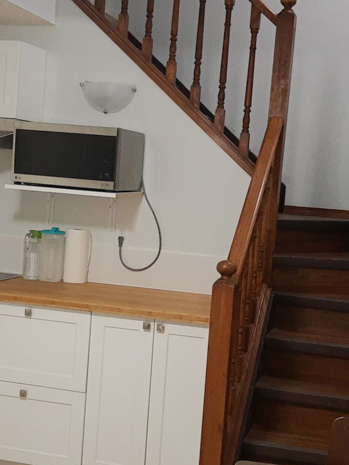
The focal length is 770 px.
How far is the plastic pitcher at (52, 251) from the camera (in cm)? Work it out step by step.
Edges: (54, 227), (50, 282)
True span ~ 30.0 cm
Span in pixels = sqrt((54 - 50)**2 + (282 - 227)**2) = 55 px
Distance = focal length * true span / span in pixels = 770 * 30.0 / 55 = 420.0 cm
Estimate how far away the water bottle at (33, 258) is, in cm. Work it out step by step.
Edges: (33, 229), (30, 280)
True span ~ 27.4 cm
Span in pixels = sqrt((33 - 30)**2 + (280 - 229)**2) = 51 px
Distance = focal length * true span / span in pixels = 770 * 27.4 / 51 = 413.7 cm
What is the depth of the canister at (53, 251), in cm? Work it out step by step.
Edges: (54, 227), (49, 282)
True span ~ 29.9 cm
Span in pixels = sqrt((54 - 49)**2 + (282 - 227)**2) = 55 px
Distance = focal length * true span / span in pixels = 770 * 29.9 / 55 = 418.6 cm
